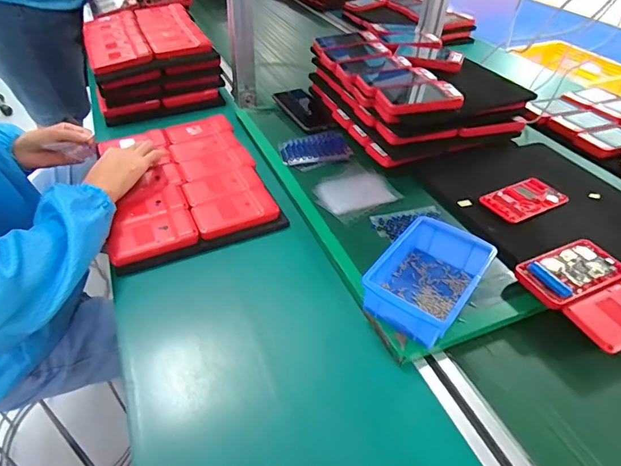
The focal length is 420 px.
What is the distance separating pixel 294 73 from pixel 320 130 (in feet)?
1.129

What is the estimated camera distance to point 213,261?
22.44 inches

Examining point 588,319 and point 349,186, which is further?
point 349,186

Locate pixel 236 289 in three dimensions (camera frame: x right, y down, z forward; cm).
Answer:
(-10.0, 7.5, 54.7)

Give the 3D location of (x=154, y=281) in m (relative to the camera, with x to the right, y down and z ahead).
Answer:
(-0.207, 0.064, 0.534)

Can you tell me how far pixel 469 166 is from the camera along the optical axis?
0.707 metres

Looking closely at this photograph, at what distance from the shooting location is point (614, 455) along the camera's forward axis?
16.98 inches

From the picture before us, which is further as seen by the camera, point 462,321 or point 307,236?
point 307,236

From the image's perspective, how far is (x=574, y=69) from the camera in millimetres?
2243

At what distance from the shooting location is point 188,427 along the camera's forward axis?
0.419 m

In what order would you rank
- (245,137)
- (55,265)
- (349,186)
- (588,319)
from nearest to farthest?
(55,265) → (588,319) → (349,186) → (245,137)

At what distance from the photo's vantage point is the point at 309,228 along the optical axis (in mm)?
598

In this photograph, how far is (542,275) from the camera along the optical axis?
0.515 m

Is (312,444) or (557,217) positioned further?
(557,217)

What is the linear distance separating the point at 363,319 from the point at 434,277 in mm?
102

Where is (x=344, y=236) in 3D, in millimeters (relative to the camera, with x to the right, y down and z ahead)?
(45, 5, 592)

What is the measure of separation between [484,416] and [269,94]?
720mm

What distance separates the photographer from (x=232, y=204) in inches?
24.19

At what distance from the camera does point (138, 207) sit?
600mm

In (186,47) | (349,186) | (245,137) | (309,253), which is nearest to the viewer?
(309,253)

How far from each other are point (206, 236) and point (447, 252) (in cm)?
32.0

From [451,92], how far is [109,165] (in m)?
0.538

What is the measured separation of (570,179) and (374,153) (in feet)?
0.992
